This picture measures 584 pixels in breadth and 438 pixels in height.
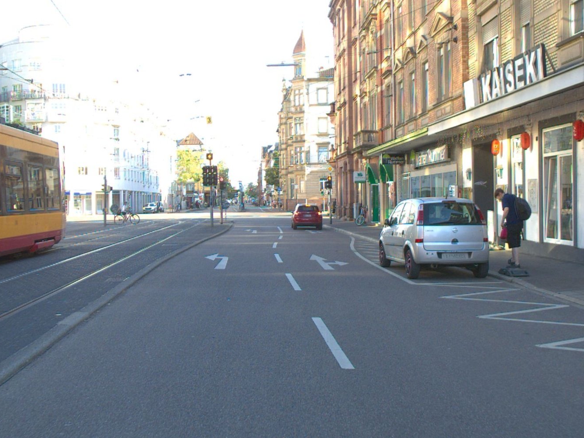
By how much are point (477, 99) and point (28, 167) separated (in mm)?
12775

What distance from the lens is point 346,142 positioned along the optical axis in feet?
173

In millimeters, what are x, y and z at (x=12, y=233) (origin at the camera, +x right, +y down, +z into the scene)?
(-6805, 332, 17218)

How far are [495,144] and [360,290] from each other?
10514 mm

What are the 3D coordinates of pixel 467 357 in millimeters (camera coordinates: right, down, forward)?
(1751, 1313, 7133)

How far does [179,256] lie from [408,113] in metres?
17.7

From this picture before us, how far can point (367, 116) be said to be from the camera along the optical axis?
45.2 m

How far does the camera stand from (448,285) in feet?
44.1

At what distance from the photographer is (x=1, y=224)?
1640cm

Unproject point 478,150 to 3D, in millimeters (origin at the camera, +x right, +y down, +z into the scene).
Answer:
(6272, -2194, 23945)

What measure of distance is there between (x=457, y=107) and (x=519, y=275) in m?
12.5

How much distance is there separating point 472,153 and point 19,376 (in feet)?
66.6

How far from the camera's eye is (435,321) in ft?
30.6

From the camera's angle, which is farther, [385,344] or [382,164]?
[382,164]

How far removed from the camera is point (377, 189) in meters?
44.3

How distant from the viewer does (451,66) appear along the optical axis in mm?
26147

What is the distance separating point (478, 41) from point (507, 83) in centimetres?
590

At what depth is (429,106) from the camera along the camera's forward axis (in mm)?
29300

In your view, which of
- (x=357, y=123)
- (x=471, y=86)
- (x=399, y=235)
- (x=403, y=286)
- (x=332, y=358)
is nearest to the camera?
(x=332, y=358)

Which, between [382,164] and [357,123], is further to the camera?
[357,123]

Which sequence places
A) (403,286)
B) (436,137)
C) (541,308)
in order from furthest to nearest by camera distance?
(436,137) → (403,286) → (541,308)

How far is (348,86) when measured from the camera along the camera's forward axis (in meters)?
51.2

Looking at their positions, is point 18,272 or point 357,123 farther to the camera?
point 357,123
